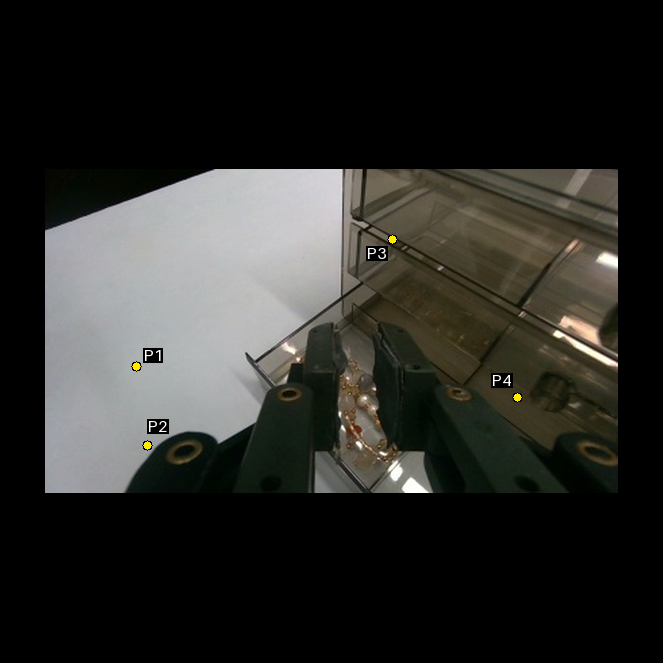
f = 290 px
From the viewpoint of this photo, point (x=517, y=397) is one hundred eighteen millimetres away.
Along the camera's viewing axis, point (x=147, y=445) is one hundred forty-four millimetres out.
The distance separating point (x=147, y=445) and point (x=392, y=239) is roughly one hundred fifty-two millimetres.
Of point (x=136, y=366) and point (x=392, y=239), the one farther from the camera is point (x=136, y=366).
